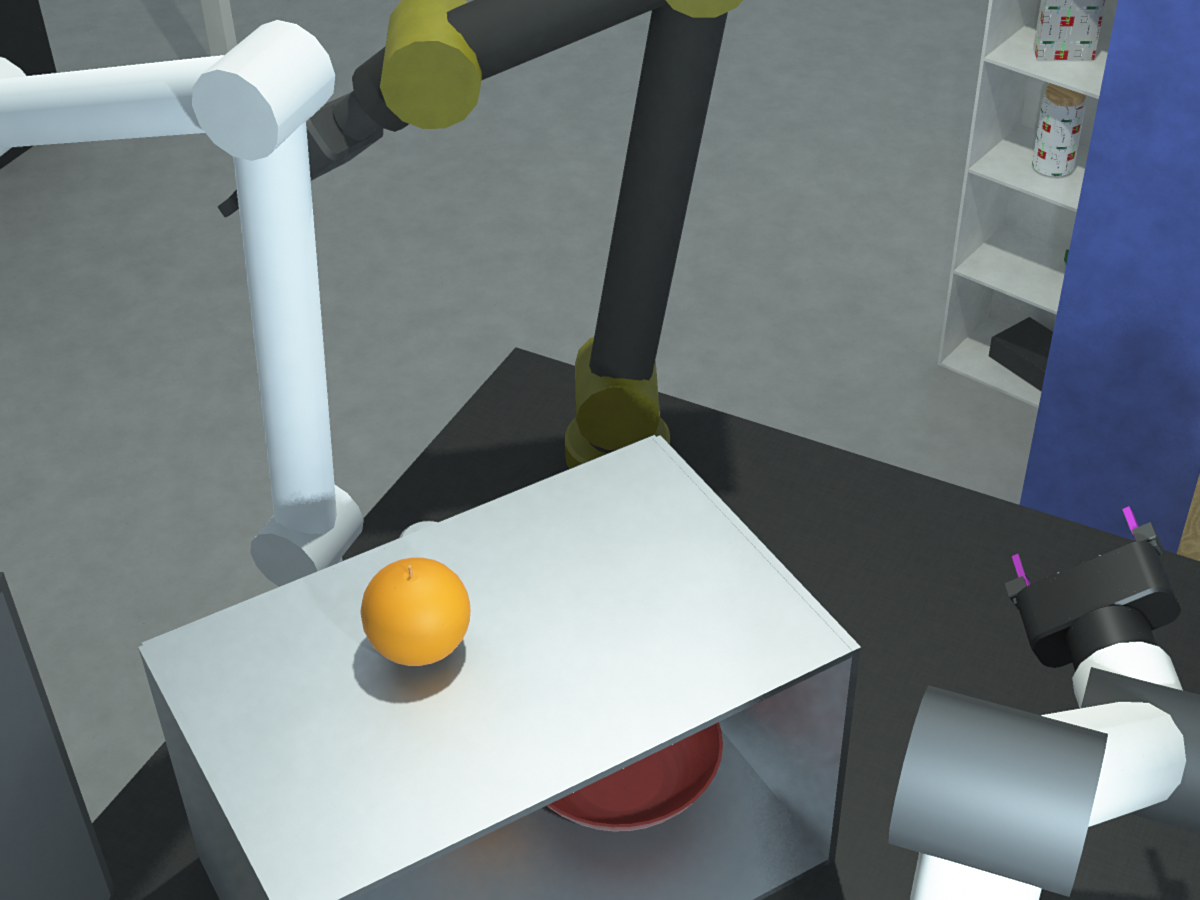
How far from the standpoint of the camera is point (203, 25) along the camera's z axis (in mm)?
4263

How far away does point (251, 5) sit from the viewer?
4337 mm

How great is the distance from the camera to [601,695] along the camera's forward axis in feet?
4.274

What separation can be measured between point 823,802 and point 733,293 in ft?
6.594

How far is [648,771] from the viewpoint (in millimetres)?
1582

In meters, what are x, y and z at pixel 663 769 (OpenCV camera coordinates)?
(0.058, 0.293, 1.583)

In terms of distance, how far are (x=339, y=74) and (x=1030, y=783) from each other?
3.406 meters

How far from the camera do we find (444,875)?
1.506 meters

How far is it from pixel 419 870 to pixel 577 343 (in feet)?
6.116

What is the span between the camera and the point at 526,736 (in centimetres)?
127.5

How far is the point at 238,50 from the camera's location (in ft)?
4.016

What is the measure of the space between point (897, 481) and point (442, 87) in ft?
2.256

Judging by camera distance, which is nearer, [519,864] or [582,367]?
[519,864]

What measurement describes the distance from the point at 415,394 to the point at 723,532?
1.808 m

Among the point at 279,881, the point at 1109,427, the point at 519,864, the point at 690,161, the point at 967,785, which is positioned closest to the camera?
the point at 967,785

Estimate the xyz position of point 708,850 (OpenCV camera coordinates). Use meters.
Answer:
(0.095, 0.352, 1.521)

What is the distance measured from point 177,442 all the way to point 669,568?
1874 millimetres

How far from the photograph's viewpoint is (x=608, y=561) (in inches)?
55.48

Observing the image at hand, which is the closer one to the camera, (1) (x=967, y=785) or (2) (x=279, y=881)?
(1) (x=967, y=785)

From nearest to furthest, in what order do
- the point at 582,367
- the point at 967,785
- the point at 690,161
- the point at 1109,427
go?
the point at 967,785, the point at 690,161, the point at 582,367, the point at 1109,427

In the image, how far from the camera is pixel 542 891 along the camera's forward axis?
58.74 inches

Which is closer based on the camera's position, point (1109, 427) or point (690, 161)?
point (690, 161)

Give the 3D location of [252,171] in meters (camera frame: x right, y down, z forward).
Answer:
(-0.255, -0.204, 1.267)
